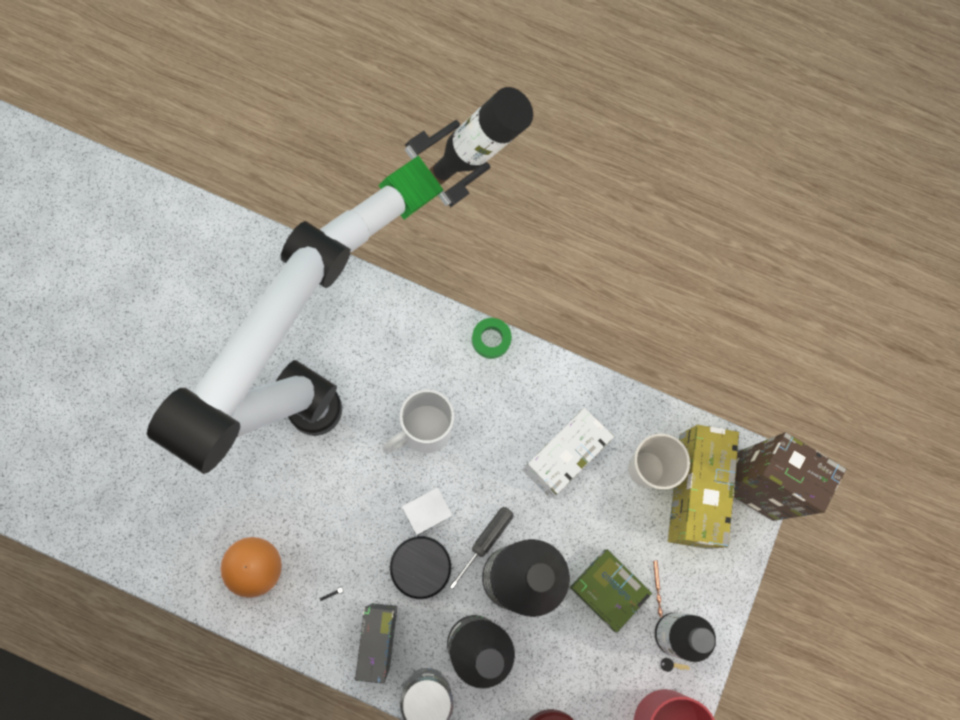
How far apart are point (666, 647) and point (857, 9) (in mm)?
1886

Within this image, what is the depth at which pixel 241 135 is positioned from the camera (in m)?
2.16

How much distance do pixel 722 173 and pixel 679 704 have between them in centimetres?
139.4

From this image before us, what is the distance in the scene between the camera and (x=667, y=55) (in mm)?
2287

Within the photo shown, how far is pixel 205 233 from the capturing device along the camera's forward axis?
1.36 meters

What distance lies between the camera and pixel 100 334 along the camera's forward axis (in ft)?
4.31

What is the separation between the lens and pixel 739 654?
76.76 inches

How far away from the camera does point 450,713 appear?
1.11 meters

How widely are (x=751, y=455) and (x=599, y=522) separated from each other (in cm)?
23.3

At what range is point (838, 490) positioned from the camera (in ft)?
6.72

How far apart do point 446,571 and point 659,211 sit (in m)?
1.25

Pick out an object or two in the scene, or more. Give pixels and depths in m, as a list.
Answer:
- box [568,453]: 1.239 m
- cup [659,462]: 1.315 m

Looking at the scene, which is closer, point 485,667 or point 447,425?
point 485,667

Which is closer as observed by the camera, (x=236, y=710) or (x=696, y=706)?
(x=696, y=706)

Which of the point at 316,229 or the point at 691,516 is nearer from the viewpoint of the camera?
the point at 316,229

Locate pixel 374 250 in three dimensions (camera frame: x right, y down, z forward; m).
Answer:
(-0.249, -0.258, 2.116)

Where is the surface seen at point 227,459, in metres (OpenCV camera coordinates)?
(-0.360, 0.142, 1.282)

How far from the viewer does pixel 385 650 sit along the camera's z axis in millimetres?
1067
